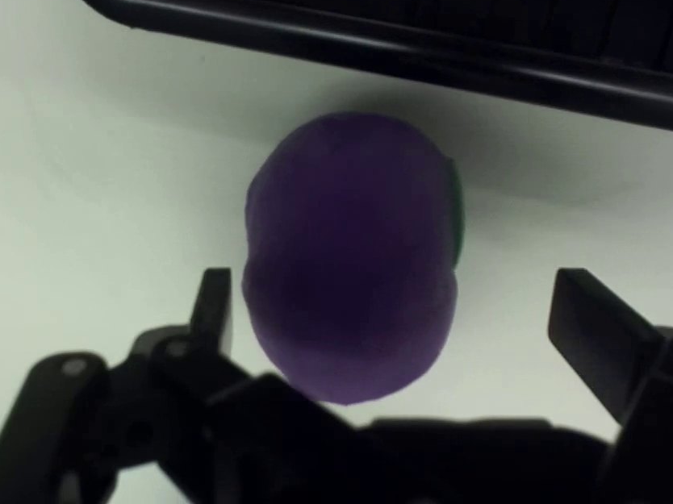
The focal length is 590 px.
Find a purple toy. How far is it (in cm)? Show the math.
Location: (353, 208)
Endpoints: (347, 403), (357, 113)
Span in pixels = √((357 − 347)² + (403 − 113)²) = 290 px
Physical span ≈ 7.9 cm
Distance = focal length × physical span ÷ span in pixels = 590 × 7.9 ÷ 290 = 16.1 cm
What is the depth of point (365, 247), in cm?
14.3
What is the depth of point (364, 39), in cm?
17.1
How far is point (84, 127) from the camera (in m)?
0.22
